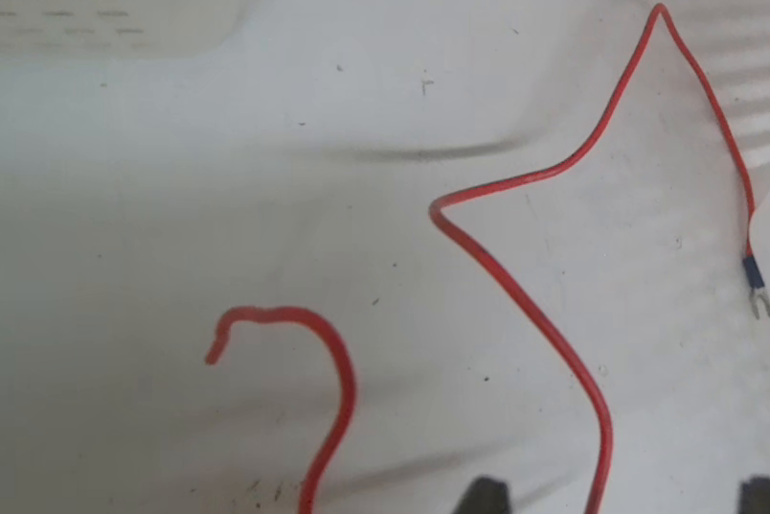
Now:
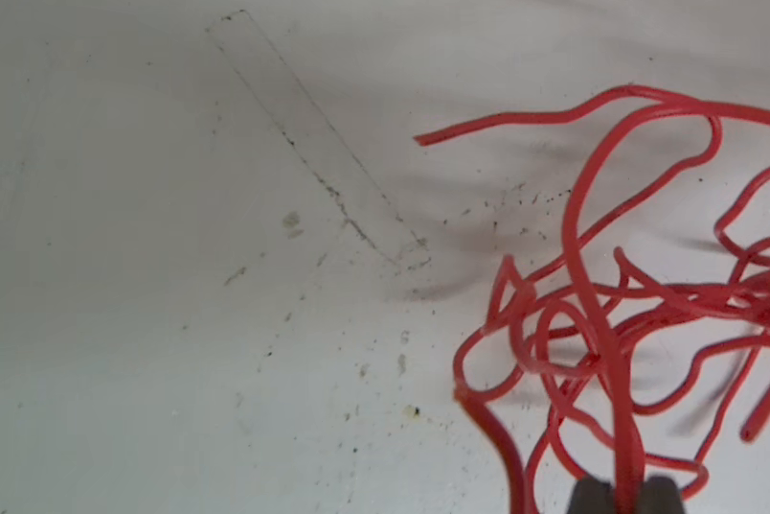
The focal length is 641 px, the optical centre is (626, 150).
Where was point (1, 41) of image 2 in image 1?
out of view
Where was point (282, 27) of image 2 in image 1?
out of view
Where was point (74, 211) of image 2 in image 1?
out of view
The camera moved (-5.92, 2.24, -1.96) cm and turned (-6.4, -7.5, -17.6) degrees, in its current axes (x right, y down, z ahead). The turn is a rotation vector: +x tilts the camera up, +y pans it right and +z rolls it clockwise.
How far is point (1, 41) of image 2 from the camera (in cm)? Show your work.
Match in image 1: out of view, so can't triangulate
Depth ~ 17.1 cm
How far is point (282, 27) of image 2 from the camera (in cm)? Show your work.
Match in image 1: out of view, so can't triangulate
Depth ~ 19.4 cm
